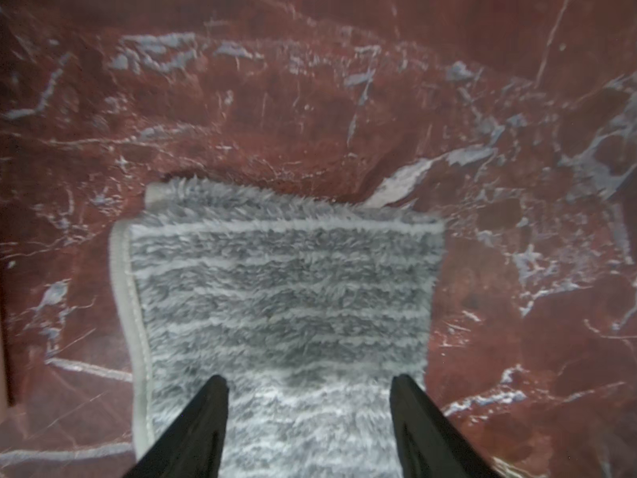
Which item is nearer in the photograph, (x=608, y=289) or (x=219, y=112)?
(x=219, y=112)

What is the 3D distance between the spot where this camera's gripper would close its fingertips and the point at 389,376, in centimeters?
5.2

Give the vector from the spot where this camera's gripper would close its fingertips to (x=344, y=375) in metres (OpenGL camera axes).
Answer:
(0.015, -0.011, -0.032)

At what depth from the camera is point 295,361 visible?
0.123m

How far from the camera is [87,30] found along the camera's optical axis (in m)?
0.100

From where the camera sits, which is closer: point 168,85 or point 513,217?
point 168,85

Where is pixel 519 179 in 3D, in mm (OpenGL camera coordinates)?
(90, 25, -125)

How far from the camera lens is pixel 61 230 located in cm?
11.3

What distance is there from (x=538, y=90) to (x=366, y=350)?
0.130m

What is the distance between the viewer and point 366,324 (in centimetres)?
12.6

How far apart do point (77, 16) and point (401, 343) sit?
18.6 centimetres

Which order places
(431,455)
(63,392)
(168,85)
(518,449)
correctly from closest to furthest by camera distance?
(431,455) → (168,85) → (63,392) → (518,449)

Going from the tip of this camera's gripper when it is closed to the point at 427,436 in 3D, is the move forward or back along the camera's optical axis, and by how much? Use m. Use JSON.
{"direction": "back", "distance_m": 0.024}

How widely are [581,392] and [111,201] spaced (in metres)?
0.251

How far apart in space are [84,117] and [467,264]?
179 millimetres

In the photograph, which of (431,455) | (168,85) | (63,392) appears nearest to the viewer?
(431,455)

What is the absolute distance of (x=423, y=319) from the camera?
133mm

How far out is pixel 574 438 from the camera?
15.7 cm

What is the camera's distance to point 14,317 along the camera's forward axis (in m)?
0.118

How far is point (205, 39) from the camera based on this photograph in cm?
10.4

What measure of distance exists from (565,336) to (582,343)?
11mm

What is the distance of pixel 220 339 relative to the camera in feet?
0.387

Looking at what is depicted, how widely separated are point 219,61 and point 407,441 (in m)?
0.144

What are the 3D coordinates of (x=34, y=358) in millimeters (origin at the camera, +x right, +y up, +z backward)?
(-134, -53, -122)

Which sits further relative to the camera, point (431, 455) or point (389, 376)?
point (389, 376)

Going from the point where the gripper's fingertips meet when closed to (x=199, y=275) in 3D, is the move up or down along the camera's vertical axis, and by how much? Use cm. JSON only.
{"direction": "up", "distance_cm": 3.5}

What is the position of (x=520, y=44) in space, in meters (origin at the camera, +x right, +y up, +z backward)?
(0.083, 0.075, -0.114)
